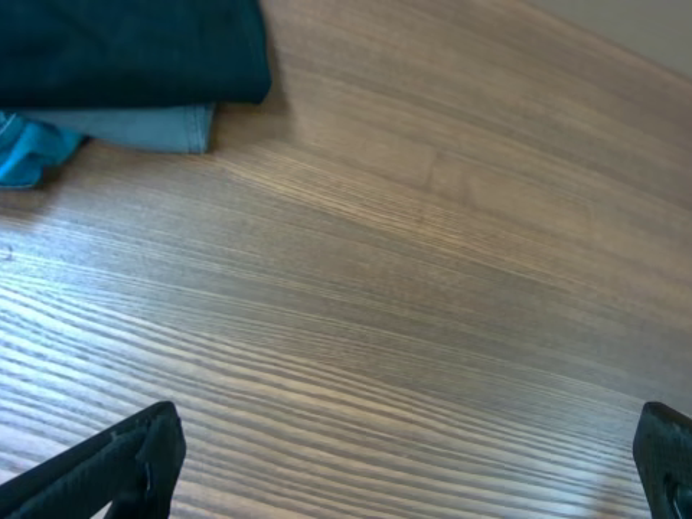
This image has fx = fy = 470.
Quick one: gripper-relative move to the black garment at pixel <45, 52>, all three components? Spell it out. Left by two hundred six millimetres, up by sixty-three millimetres, forward by two hundred thirteen millimetres
